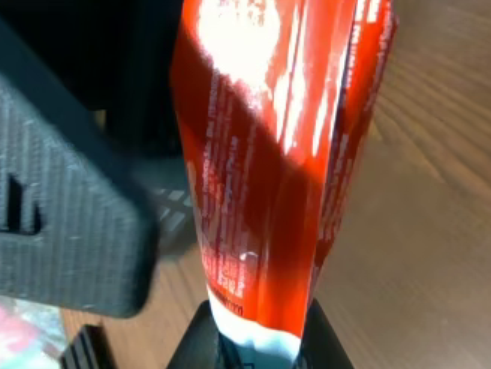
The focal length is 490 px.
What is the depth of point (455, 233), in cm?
37.0
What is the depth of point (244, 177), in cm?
6.9
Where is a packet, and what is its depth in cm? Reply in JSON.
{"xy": [283, 39], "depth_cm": 6.3}
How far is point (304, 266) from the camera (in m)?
0.07
